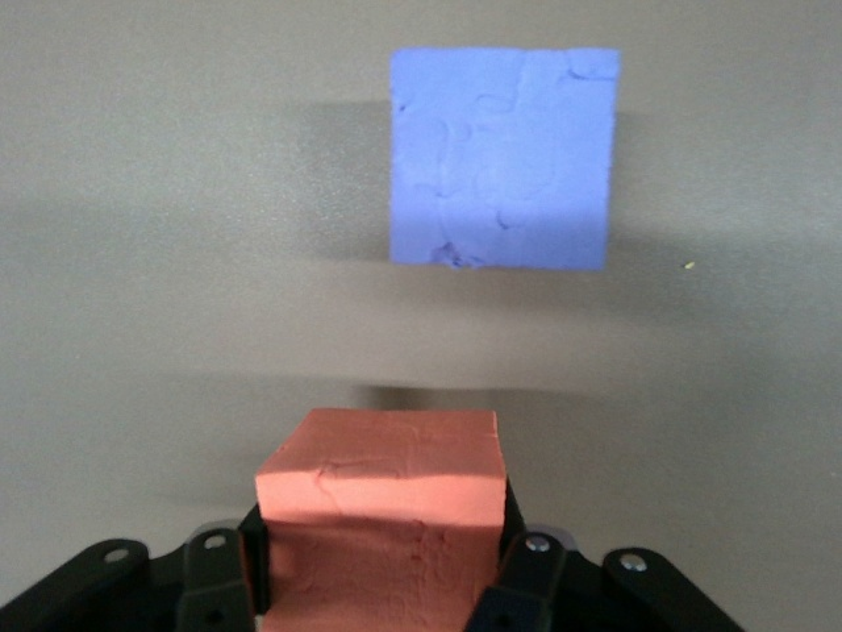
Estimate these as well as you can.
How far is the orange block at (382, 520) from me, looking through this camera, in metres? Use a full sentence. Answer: The orange block at (382, 520) sits 0.12 metres from the camera.
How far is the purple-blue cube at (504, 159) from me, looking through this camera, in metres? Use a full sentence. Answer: The purple-blue cube at (504, 159) sits 0.14 metres from the camera.
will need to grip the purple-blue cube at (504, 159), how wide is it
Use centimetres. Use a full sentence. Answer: Measured across, the purple-blue cube at (504, 159) comes to 6 centimetres.
